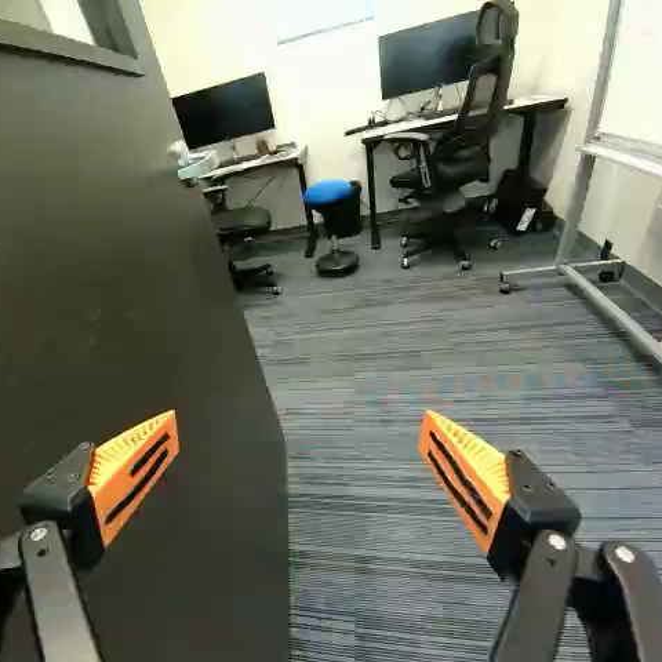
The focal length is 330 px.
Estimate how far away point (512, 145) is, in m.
2.430
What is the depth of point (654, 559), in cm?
76.4
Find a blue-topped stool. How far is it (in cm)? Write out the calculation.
Pixel: (334, 199)
Endpoints: (332, 179), (332, 276)
Apparent span = 276 - 179 = 97 px
Physical span: about 59.9 cm
Depth = focal length * physical span / apparent span = 330 * 59.9 / 97 = 203.8 cm
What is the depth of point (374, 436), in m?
1.217
